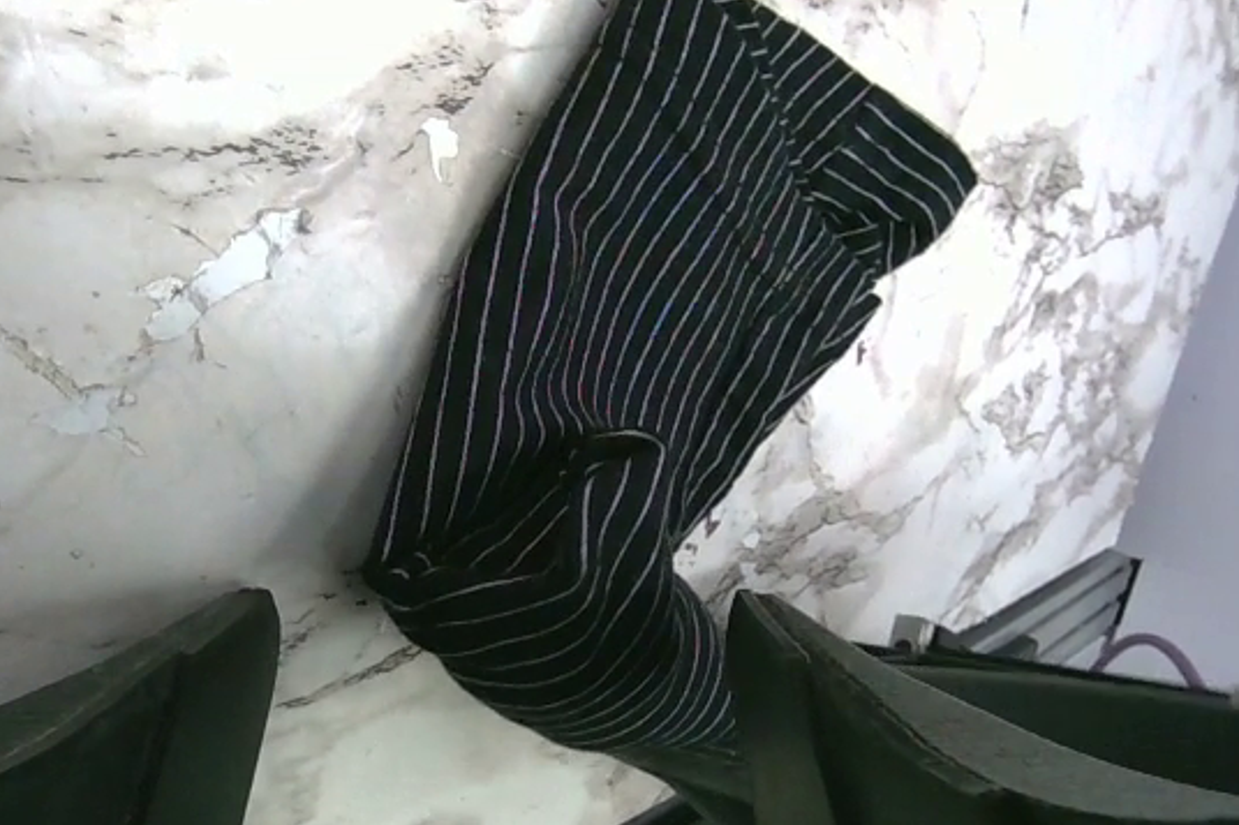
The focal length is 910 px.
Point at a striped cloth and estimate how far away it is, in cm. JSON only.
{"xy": [694, 232], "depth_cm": 18.7}
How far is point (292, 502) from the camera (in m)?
0.152
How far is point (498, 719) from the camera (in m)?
0.209
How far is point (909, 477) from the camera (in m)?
0.333
